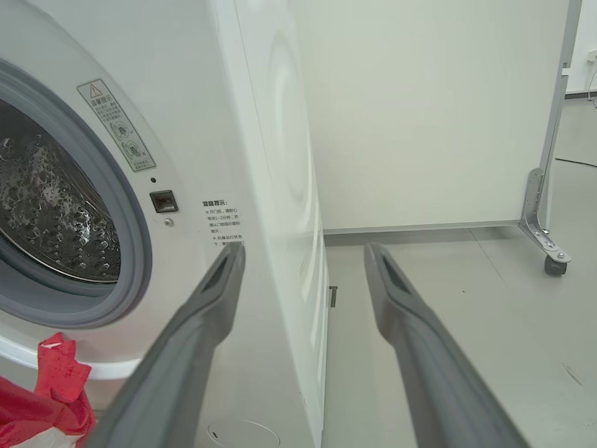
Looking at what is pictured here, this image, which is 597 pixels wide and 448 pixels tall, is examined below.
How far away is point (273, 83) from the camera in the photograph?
1.132 ft

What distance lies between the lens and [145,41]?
21.7 cm

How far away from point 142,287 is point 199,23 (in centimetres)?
27.1

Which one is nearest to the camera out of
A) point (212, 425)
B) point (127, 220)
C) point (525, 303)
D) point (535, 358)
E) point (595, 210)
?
point (127, 220)

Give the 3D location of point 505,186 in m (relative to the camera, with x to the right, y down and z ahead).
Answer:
(0.579, -0.106, 0.880)

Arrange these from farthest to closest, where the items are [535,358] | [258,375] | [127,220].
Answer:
[535,358] > [258,375] > [127,220]

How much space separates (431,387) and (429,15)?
87.7 centimetres

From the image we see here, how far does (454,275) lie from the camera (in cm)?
85.9

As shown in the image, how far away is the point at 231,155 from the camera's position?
244mm

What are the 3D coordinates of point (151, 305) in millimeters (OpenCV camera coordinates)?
(-180, 97, 358)

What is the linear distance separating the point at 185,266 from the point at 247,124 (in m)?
0.165

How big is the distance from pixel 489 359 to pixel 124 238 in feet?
2.291

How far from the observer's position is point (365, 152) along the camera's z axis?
88.4cm

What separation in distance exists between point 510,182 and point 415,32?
18.69 inches

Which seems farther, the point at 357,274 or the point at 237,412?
the point at 357,274

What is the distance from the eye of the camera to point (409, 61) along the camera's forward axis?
0.773 meters

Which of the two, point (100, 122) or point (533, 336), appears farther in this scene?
point (533, 336)

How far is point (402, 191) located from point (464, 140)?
0.667ft

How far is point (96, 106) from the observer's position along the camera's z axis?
25.6 cm

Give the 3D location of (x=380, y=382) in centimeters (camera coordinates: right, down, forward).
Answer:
(16.3, 32.1, 60.4)

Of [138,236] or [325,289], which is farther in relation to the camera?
[325,289]

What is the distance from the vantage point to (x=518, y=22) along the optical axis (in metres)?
0.709

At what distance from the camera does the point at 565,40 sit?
715 mm
